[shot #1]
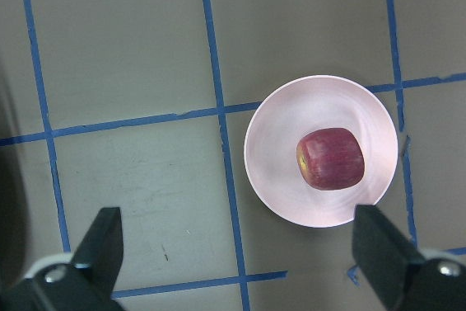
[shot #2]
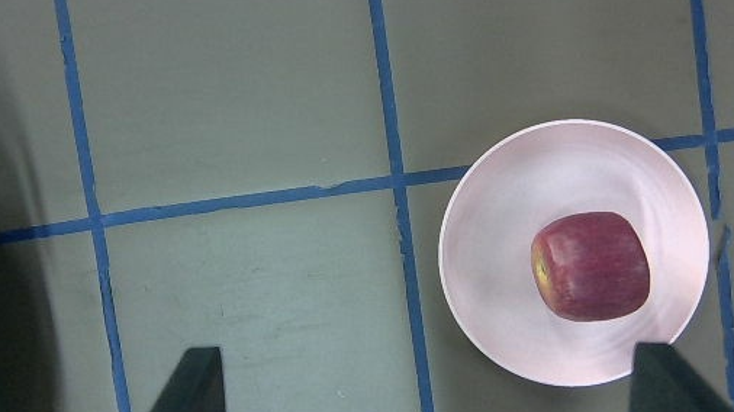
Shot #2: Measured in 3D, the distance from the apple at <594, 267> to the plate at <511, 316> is 10 centimetres.
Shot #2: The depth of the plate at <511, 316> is 52 centimetres.
